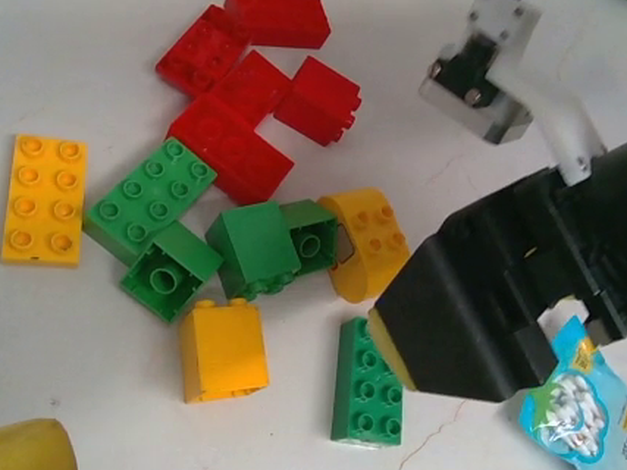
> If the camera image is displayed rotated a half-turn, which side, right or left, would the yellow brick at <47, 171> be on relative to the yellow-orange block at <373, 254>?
right
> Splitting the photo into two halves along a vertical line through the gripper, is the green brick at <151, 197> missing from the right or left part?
right
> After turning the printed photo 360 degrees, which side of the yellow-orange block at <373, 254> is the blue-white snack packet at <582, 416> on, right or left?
right
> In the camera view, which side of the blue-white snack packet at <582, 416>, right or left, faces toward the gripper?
left
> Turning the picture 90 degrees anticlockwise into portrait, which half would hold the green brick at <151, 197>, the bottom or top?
bottom
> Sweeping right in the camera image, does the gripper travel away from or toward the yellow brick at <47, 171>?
away from
